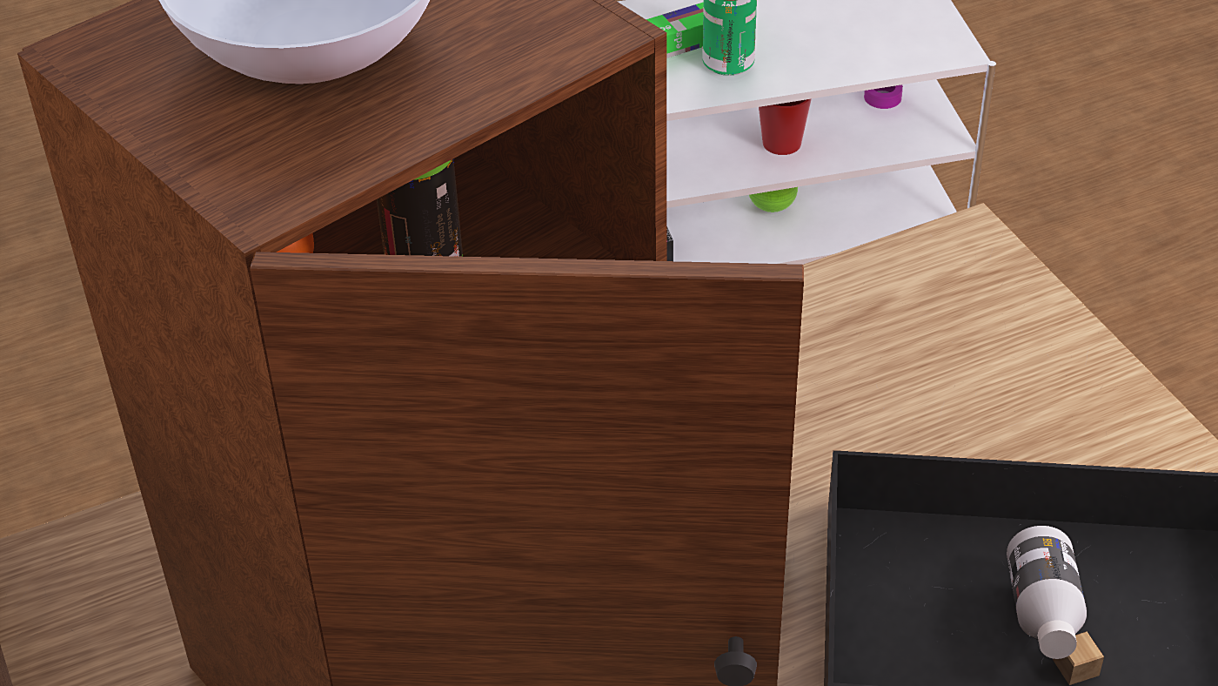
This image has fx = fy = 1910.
Estimate how far the bottle at pixel (x=1047, y=588) lies from the block at pixel (x=1081, y=661) in the physical scene. -> 0.07 m
Please estimate how far the spot at (x=683, y=42) lies from the spot at (x=767, y=369). -> 1.44 m
How far back from the lens is the bottle at pixel (x=1047, y=588)? -> 1.59 m
Ranking the spot at (x=192, y=510) and the spot at (x=755, y=8) by distance from the camera, which comes out farther? -> The spot at (x=755, y=8)
how far away is the spot at (x=767, y=369) from the camera in this shot -> 1.09 m
What is the distance between the camera and the block at pixel (x=1081, y=661)? -> 1.60 m
Is the separation between the spot at (x=508, y=629) and the camera under 1.9 m? (yes/no) -> Yes
If I'm looking through this camera, how far away is the spot at (x=398, y=258)? -> 1.06 m
